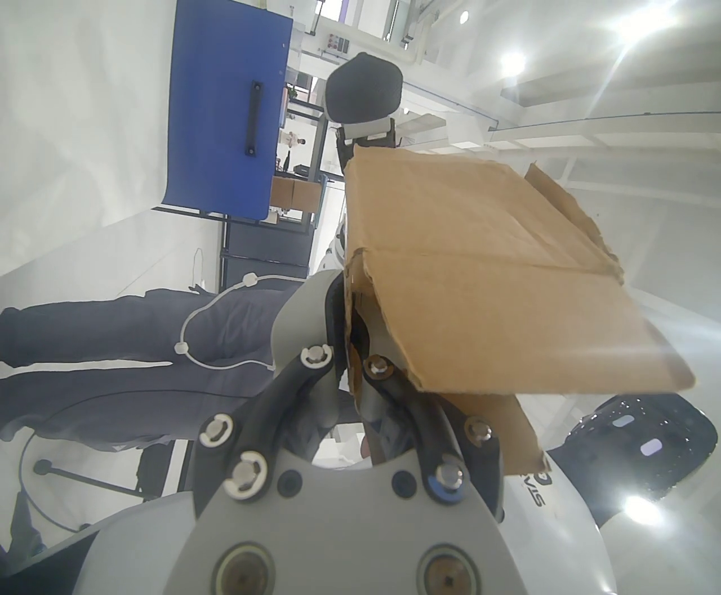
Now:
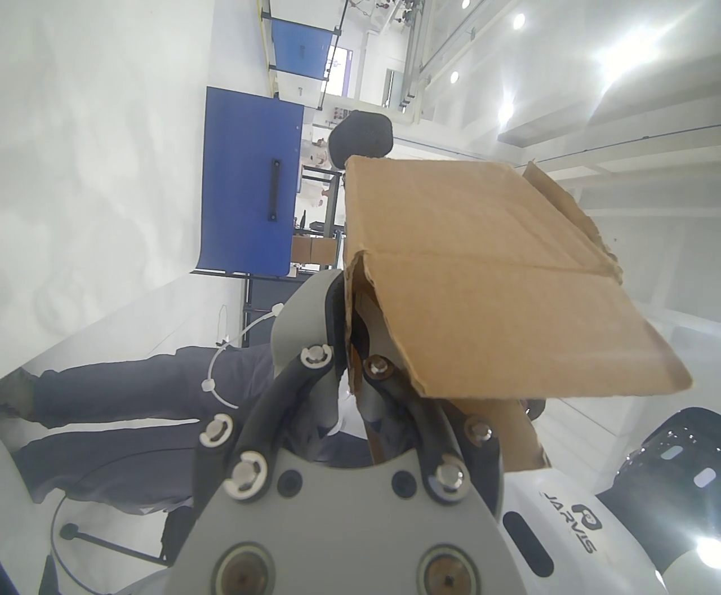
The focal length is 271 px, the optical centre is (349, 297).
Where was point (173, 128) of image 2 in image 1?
[136, 32]
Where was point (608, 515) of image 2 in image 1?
[558, 473]
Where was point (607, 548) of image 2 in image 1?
[555, 502]
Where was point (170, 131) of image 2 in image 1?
[132, 34]
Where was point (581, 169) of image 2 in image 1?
[578, 139]
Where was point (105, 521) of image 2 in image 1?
[79, 457]
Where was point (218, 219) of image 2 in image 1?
[188, 148]
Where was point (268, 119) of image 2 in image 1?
[251, 33]
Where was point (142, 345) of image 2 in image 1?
[110, 286]
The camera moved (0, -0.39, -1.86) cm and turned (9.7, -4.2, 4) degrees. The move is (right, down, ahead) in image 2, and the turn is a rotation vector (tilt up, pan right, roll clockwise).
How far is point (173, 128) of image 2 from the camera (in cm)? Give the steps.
Match in image 1: (136, 32)
Lens distortion: too large to triangulate
Depth ≈ 38.2 cm
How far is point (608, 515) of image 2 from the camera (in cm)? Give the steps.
Match in image 1: (558, 473)
Lens distortion: too large to triangulate
Depth ≈ 29.2 cm
